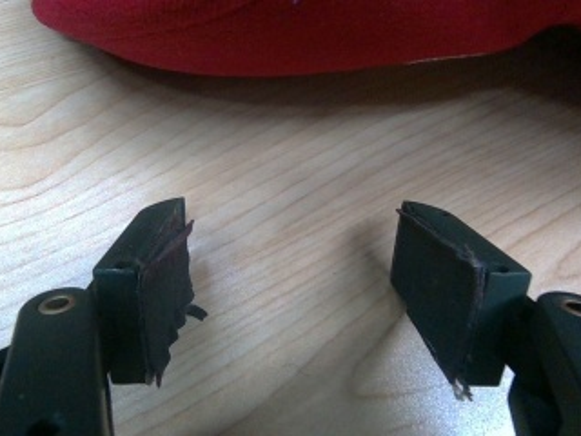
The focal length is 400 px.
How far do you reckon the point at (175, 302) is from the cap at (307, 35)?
approx 7.8 centimeters

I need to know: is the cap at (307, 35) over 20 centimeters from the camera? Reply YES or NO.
NO

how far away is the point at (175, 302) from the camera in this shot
8.0 centimeters.

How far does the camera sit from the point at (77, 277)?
Roughly 10.3 centimeters.

